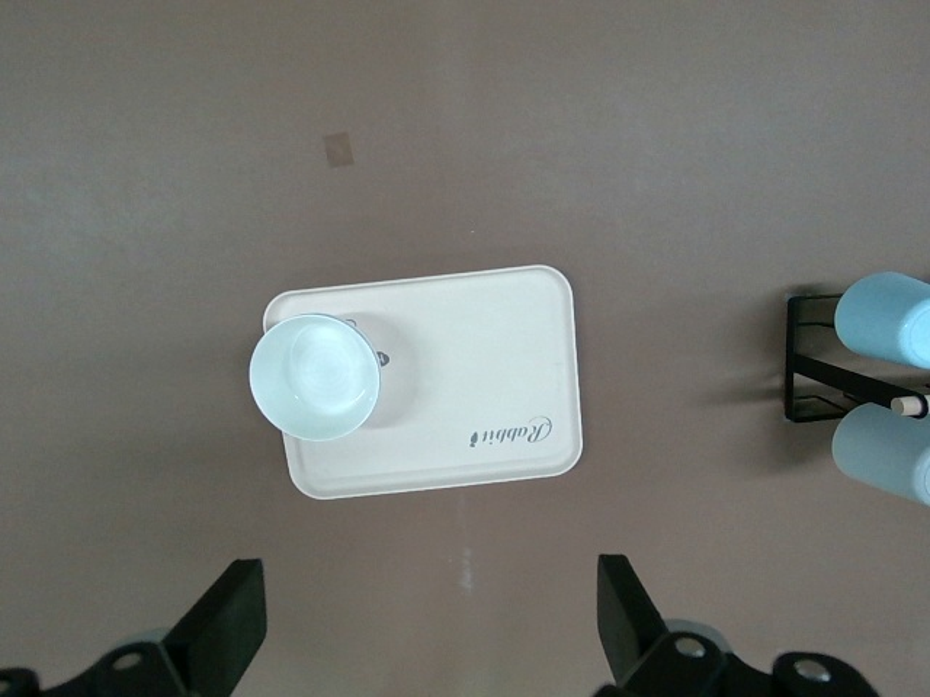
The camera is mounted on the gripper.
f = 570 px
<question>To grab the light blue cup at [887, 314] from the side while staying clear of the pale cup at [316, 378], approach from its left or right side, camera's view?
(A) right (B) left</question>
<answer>(A)</answer>
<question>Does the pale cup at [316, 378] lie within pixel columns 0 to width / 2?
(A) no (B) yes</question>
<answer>(B)</answer>
